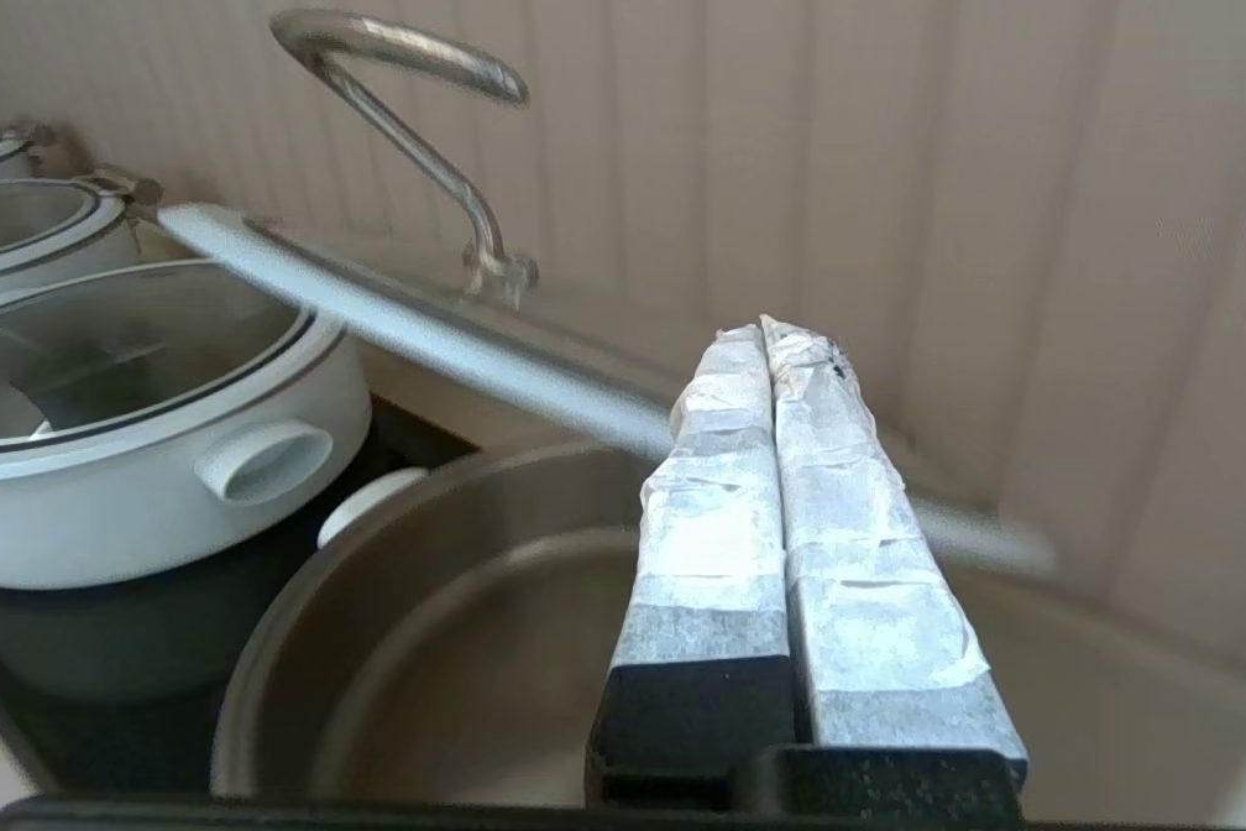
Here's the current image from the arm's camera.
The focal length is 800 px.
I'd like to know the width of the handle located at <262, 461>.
about 52 millimeters
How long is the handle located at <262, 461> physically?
about 85 millimeters
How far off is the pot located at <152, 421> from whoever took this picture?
about 514 millimeters
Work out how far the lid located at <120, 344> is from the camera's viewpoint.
about 680 millimeters
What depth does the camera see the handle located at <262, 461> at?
about 546 millimeters
